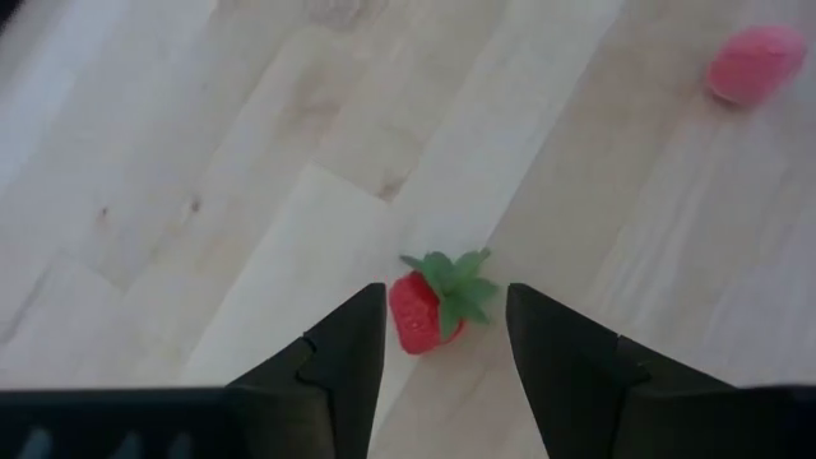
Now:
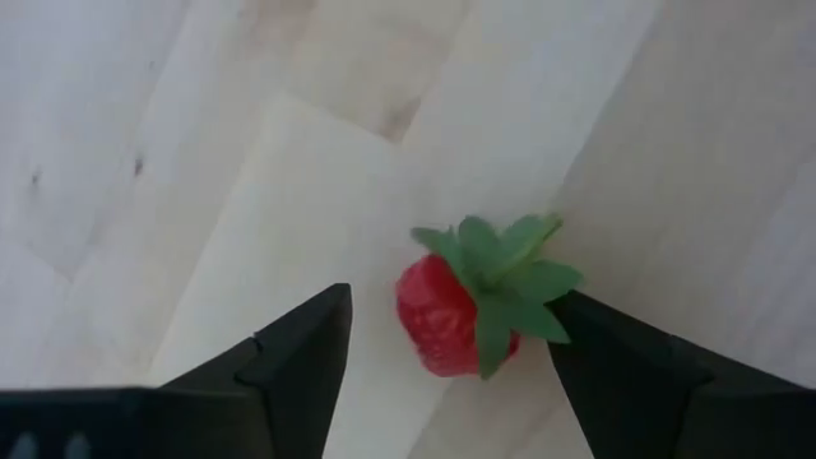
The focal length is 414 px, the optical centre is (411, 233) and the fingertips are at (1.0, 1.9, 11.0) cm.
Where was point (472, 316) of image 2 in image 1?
[436, 306]
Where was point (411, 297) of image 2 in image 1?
[399, 296]
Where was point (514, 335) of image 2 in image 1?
[461, 320]
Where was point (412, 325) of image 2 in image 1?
[398, 312]
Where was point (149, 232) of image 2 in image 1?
[198, 255]
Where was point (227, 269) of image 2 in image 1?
[261, 282]
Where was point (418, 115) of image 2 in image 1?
[404, 186]
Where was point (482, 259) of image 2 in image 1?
[443, 274]
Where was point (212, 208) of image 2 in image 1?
[252, 239]
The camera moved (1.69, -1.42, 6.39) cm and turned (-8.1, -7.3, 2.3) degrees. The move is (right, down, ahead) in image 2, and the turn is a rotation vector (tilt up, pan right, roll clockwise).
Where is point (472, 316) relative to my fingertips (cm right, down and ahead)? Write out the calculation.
Match in image 1: (436, 306)
Lens distortion: small
Corrected for the turn = (436, 306) rotated by (8.1, 7.3, -2.3) degrees = (491, 245)
Shift in y = 245 - 316 = -71 px
Pixels from centre = 245 - 233 = 12 px
Depth = (focal length · move down - pixels from centre · move ahead) / shift = (414 · (-1.42) - 12 · 6.39) / (-71) = (-587.88 - 76.68) / (-71) = -664.56 / (-71) = 9.4 cm
Right of the camera = (x - centre x) · depth / focal length = (472 - 411) · 9.4 / 414 = 1.4 cm
Down from the camera = (y - centre y) · depth / focal length = (316 - 233) · 9.4 / 414 = 1.9 cm
From the fingertips = (right, down, depth) - fingertips = (1.4, 1.9, 9.4) - (1.0, 1.9, 11.0) = (0.4, 0.0, -1.6) cm
Would closing now pinch that exact spot? yes
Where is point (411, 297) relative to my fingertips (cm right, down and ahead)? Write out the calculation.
Match in image 1: (399, 296)
Lens distortion: small
Corrected for the turn = (399, 296) rotated by (8.1, 7.3, -2.3) degrees = (453, 236)
Shift in y = 236 - 297 = -61 px
Pixels from centre = 236 - 233 = 3 px
Depth = (focal length · move down - pixels from centre · move ahead) / shift = (414 · (-1.42) - 3 · 6.39) / (-61) = (-587.88 - 19.17) / (-61) = -607.05 / (-61) = 10.0 cm
Right of the camera = (x - centre x) · depth / focal length = (411 - 411) · 10.0 / 414 = 0.0 cm
Down from the camera = (y - centre y) · depth / focal length = (297 - 233) · 10.0 / 414 = 1.5 cm
From the fingertips = (right, down, depth) - fingertips = (0.0, 1.5, 10.0) - (1.0, 1.9, 11.0) = (-1.0, -0.4, -1.0) cm
Would closing now pinch that exact spot? yes
